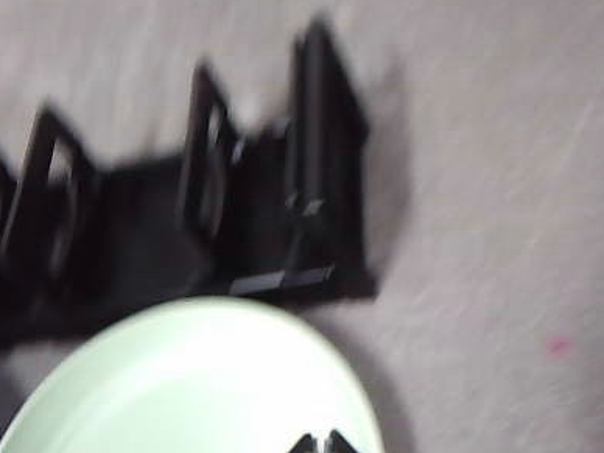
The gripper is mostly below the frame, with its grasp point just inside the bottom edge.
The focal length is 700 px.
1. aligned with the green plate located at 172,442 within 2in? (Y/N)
N
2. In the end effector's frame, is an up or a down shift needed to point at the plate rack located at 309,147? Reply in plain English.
In the gripper frame, the vertical direction toward the plate rack located at 309,147 is up.
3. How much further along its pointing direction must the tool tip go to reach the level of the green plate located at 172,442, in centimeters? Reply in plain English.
For the fingertips to be even with the green plate located at 172,442, the arm must advance 18.6cm.
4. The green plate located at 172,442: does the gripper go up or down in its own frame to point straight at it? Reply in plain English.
In the gripper's own frame, pointing straight at the green plate located at 172,442 requires the gripper to move down.
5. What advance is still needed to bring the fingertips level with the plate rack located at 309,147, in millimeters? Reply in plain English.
To be level with the plate rack located at 309,147, the gripper must still advance 193mm.
